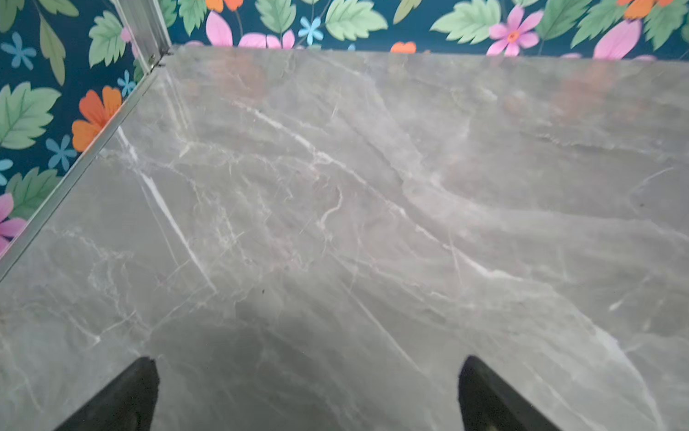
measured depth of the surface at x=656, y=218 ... 0.248 meters
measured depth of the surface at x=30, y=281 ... 0.188 meters
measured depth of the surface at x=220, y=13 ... 0.386 meters
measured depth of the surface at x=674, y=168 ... 0.280 meters
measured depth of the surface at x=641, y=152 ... 0.290 meters
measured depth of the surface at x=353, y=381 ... 0.169 meters
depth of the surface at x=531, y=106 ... 0.324 meters
